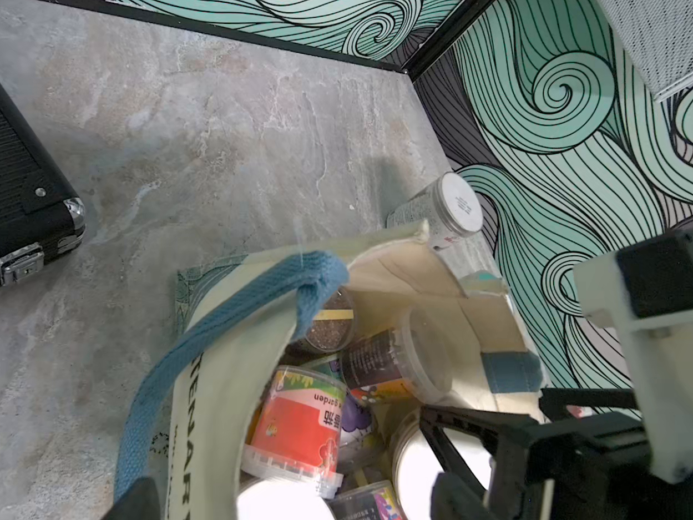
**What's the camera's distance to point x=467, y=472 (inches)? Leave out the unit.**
8.9

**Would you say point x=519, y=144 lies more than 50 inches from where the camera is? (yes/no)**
No.

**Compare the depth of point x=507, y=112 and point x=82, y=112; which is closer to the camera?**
point x=82, y=112

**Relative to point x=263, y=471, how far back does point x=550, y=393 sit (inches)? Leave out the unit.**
2.7

